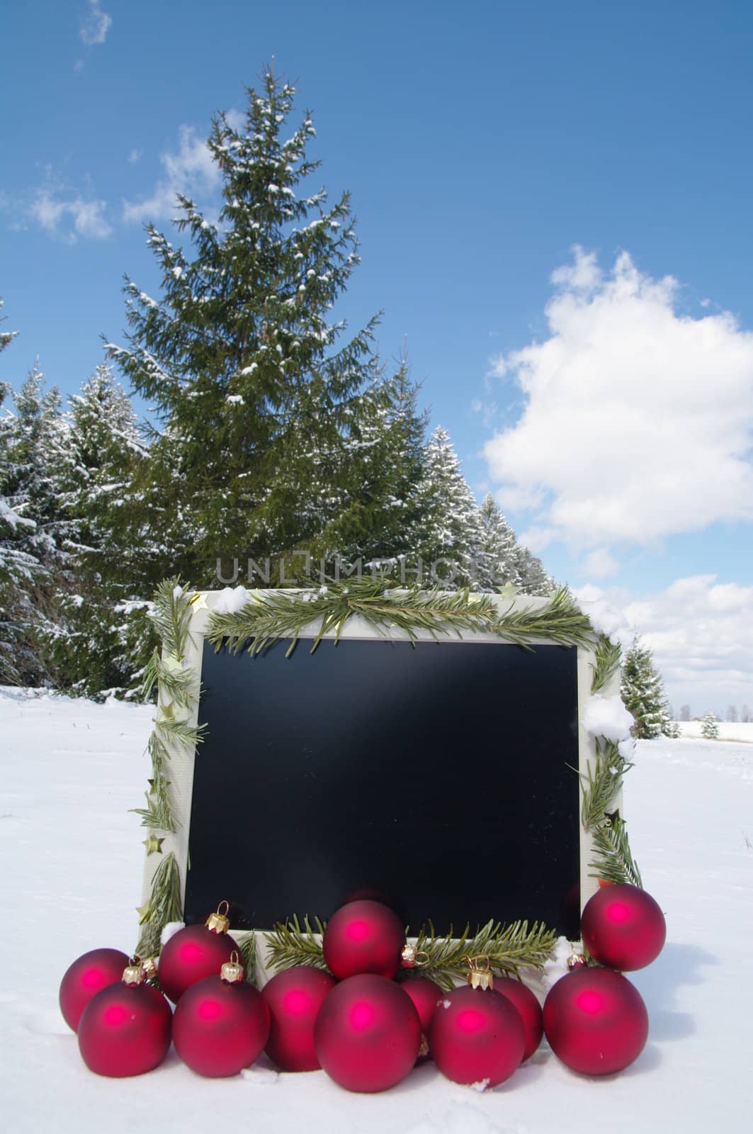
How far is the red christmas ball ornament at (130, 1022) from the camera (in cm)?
54.6
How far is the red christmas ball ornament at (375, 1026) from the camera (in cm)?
53.4
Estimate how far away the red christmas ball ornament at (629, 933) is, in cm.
61.2
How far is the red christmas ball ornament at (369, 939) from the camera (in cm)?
59.2
